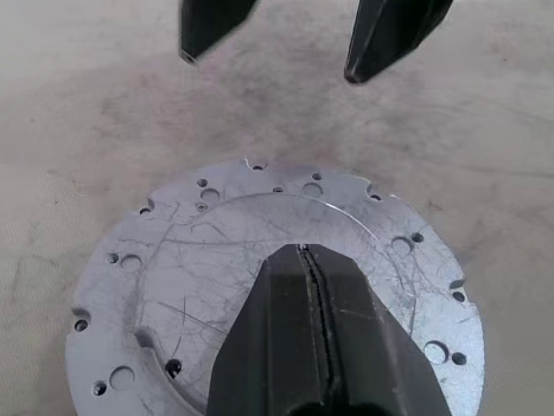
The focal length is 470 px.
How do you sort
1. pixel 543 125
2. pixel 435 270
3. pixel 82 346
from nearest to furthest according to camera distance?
pixel 82 346 < pixel 435 270 < pixel 543 125

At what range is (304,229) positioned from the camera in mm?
132

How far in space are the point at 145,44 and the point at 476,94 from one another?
0.14 meters

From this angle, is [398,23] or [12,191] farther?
[12,191]

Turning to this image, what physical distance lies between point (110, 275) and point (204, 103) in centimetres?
8.6

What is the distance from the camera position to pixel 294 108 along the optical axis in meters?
0.18

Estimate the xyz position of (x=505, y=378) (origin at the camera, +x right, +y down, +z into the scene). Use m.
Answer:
(0.055, 0.041, 0.113)

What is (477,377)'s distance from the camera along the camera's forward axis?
4.50 inches

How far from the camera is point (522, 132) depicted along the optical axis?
18.0cm

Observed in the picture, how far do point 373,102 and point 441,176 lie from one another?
44 mm

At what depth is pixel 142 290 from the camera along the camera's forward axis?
114 mm

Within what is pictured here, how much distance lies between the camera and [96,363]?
0.343ft

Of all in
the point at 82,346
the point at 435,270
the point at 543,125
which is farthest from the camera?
the point at 543,125

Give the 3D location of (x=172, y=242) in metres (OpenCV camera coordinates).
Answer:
(-0.029, 0.009, 0.127)

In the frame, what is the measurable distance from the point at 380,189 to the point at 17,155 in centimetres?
12.5

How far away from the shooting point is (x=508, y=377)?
0.11 meters

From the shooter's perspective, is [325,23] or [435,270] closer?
[435,270]

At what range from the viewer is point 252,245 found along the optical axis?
12.5cm

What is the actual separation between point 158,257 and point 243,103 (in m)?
0.08

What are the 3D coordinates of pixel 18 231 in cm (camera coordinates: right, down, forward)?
(-7.8, 0.7, 13.7)

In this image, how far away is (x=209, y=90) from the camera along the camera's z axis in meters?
0.19

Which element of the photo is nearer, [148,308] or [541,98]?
[148,308]

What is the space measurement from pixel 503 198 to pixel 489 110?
48 mm
